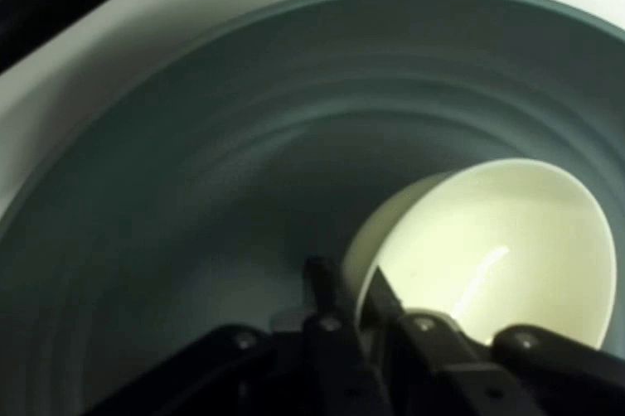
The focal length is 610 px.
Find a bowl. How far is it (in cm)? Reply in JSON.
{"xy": [515, 244], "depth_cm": 16.9}
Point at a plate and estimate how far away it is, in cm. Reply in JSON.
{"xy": [158, 194], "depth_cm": 17.3}
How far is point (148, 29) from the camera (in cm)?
17.9
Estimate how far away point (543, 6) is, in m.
0.145
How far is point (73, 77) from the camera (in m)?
0.180
